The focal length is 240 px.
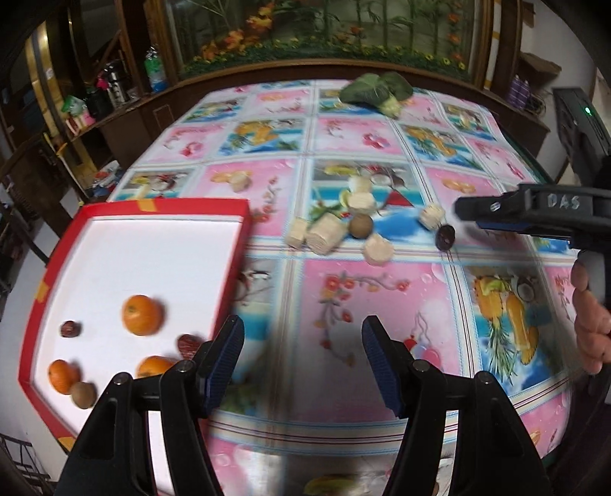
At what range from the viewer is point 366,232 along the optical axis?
0.192 m

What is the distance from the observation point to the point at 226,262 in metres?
0.192

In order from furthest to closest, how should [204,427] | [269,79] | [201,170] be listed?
[269,79]
[201,170]
[204,427]

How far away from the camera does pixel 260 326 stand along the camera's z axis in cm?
16.4

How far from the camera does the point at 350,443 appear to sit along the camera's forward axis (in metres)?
0.113

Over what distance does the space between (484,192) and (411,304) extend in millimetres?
213

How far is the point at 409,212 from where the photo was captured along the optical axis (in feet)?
0.721

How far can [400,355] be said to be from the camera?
0.080 meters

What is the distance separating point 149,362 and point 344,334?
0.135m

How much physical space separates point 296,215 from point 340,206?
0.044 metres

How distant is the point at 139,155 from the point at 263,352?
164.8cm

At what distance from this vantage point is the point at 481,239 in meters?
0.196

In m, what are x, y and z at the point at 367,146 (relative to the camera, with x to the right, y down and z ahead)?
(0.090, -0.155, 0.294)

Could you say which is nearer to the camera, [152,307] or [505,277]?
[152,307]

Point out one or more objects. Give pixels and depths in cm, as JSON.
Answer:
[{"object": "date", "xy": [445, 237], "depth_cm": 18.5}, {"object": "leafy green vegetable", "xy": [376, 93], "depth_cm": 33.8}, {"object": "brown round fruit", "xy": [361, 225], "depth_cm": 19.0}, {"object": "white floor", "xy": [152, 260], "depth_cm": 19.4}]

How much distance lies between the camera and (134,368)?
0.136m

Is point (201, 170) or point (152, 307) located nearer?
point (152, 307)

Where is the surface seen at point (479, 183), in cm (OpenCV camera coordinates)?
(24.6, -10.4, 24.7)
